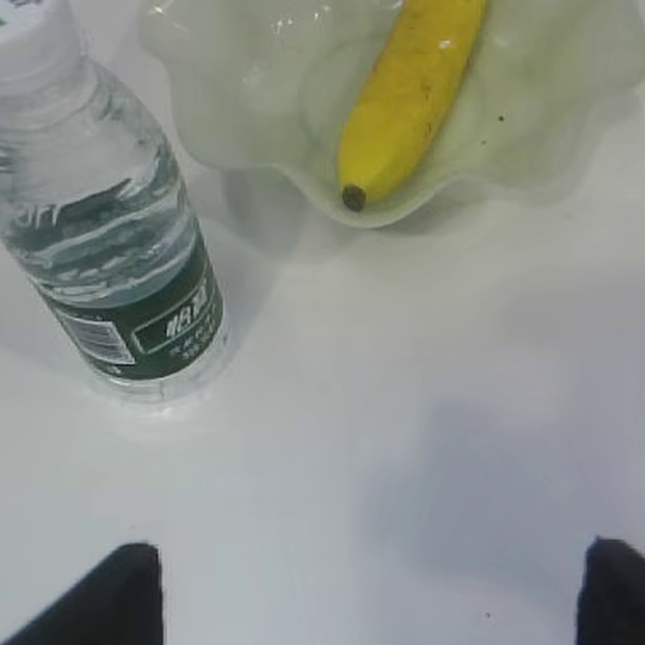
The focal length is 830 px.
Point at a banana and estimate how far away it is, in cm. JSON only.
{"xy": [407, 94], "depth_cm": 36.7}
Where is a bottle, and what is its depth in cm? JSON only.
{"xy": [82, 188], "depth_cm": 23.4}
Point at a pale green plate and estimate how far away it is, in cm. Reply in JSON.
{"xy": [268, 72], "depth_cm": 41.7}
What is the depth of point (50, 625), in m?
0.093
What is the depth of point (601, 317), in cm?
36.0
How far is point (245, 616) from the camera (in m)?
0.305
